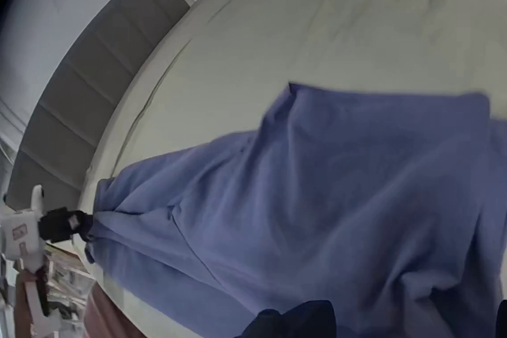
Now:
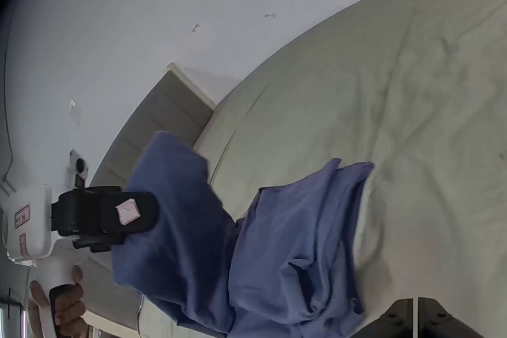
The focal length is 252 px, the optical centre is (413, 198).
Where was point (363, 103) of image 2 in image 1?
[309, 41]
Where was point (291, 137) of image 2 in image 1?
[228, 63]
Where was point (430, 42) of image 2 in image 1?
out of view
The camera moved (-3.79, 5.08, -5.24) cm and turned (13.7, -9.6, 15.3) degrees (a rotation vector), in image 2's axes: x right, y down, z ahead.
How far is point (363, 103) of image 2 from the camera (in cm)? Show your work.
Match in image 1: (309, 41)
Lens distortion: too large to triangulate
Depth by eye: about 33.7 cm
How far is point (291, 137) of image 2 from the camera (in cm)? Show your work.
Match in image 1: (228, 63)
Lens distortion: too large to triangulate
Depth by eye: about 37.9 cm
